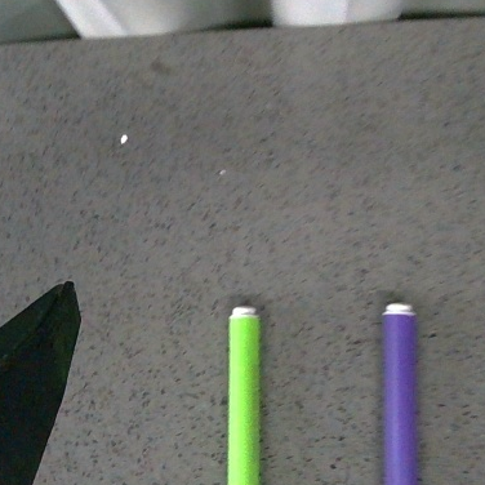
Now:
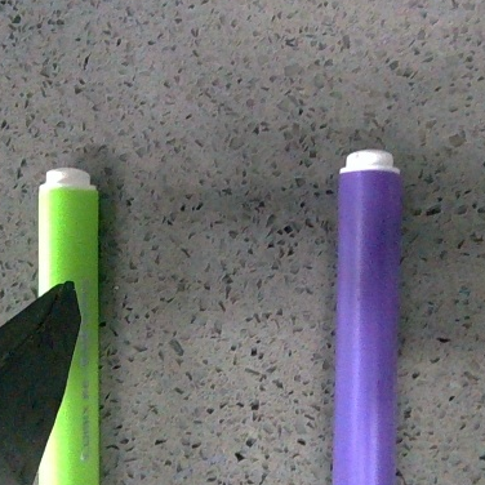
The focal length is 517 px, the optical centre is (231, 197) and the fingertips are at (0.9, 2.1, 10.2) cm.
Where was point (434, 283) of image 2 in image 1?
[435, 374]
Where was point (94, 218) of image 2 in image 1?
[257, 333]
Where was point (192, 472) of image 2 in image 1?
[307, 475]
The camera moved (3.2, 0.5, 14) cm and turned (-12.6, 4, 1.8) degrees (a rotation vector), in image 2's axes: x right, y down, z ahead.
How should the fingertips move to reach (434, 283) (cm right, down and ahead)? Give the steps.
Same point in image 1: (435, 374)
Lens distortion: small
With the camera's turn undone = (435, 374) rotated by (12.6, -4, -1.8) degrees = (389, 246)
Shift in x = 389 - 434 = -45 px
Pixels from centre = 389 - 231 = 158 px
Depth = (focal length * move right - pixels from centre * move ahead) / shift = (517 * 3.2 - 158 * 14) / (-45) = (1654.4 - 2212) / (-45) = -557.6 / (-45) = 12.4 cm
Right of the camera = (x - centre x) * depth / focal length = (434 - 231) * 12.4 / 517 = 4.9 cm
Down from the camera = (y - centre y) * depth / focal length = (283 - 197) * 12.4 / 517 = 2.1 cm
From the fingertips = (right, down, depth) - fingertips = (4.9, 2.1, 12.4) - (0.9, 2.1, 10.2) = (4.0, 0.0, 2.2) cm
Between the fingers? no
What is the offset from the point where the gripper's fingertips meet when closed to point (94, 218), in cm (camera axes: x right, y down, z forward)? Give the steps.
Same point in image 1: (257, 333)
Lens distortion: small
With the camera's turn undone = (257, 333) rotated by (12.6, -4, -1.8) degrees = (223, 216)
Shift in x = 223 - 94 = 129 px
Pixels from centre = 223 - 231 = -8 px
Depth = (focal length * move right - pixels from centre * move ahead) / shift = (517 * 3.2 - (-8) * 14) / 129 = (1654.4 - (-112)) / 129 = 1766.4 / 129 = 13.7 cm
Right of the camera = (x - centre x) * depth / focal length = (94 - 231) * 13.7 / 517 = -3.6 cm
Down from the camera = (y - centre y) * depth / focal length = (218 - 197) * 13.7 / 517 = 0.6 cm
From the fingertips = (right, down, depth) - fingertips = (-3.6, 0.6, 13.7) - (0.9, 2.1, 10.2) = (-4.5, -1.5, 3.5) cm
Between the fingers? no
